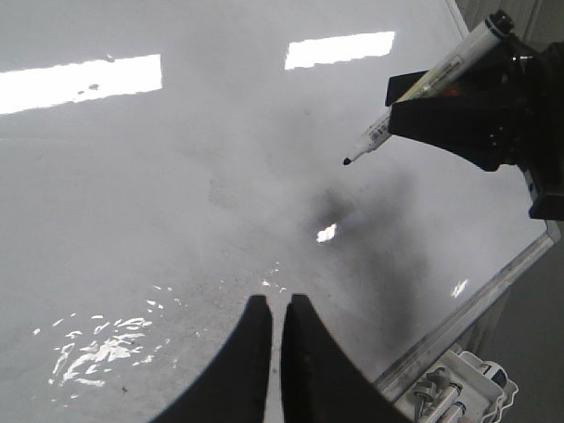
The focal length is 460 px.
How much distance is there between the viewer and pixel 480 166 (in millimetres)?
288

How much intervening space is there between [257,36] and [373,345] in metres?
0.254

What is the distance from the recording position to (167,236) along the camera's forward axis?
0.268 m

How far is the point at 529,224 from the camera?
0.574 m

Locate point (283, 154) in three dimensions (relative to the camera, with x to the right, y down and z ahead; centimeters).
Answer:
(0.1, -4.3, 34.3)

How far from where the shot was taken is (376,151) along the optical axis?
1.364 ft

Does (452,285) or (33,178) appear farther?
(452,285)

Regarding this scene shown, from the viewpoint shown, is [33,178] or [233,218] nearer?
[33,178]

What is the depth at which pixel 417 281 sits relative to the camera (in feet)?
1.341

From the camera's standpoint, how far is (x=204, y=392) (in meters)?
0.072

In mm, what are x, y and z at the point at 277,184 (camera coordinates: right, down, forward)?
(-3, -20, 332)

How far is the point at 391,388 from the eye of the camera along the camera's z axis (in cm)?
34.5

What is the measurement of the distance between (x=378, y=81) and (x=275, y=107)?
14.3 centimetres

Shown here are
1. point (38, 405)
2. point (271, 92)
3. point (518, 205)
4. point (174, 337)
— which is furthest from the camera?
point (518, 205)

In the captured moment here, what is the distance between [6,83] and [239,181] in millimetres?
143

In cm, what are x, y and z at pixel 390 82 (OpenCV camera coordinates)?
(7.6, -9.1, 32.0)

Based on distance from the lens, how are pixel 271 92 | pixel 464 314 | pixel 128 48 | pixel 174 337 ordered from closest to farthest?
pixel 174 337, pixel 128 48, pixel 271 92, pixel 464 314

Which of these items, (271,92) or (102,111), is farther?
(271,92)

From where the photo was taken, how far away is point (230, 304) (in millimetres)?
283

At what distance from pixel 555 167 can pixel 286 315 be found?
217 millimetres

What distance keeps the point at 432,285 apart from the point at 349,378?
1.203ft

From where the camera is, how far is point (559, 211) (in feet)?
0.832

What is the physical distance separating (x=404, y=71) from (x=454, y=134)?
0.221 meters
